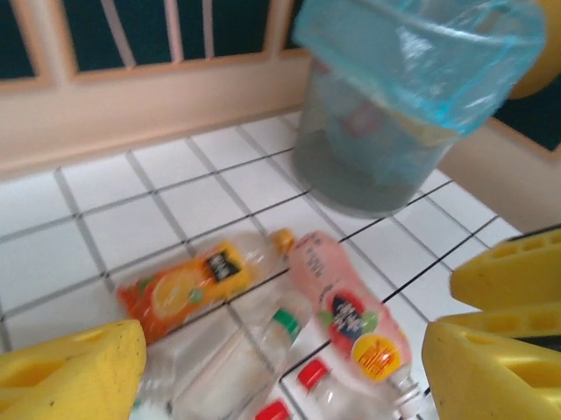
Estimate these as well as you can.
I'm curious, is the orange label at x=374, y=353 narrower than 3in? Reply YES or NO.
YES
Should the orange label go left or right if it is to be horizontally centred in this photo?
Left
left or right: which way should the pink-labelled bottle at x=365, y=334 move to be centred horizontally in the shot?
Left
